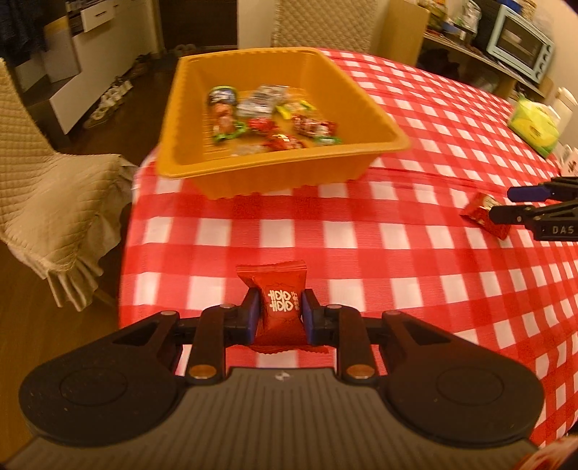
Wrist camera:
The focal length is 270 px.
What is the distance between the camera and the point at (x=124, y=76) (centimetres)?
~189.9 cm

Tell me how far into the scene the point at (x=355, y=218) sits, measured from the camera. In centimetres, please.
~25.1 cm

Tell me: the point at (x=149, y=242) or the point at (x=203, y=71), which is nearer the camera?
the point at (x=149, y=242)

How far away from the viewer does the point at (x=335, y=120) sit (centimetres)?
~32.0 cm

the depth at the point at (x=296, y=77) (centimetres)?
~38.3 cm

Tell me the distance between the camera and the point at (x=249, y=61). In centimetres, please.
~35.1 cm

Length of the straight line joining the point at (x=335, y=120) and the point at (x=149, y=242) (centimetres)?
~26.0 cm

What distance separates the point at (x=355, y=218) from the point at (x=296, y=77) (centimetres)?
~27.0 cm

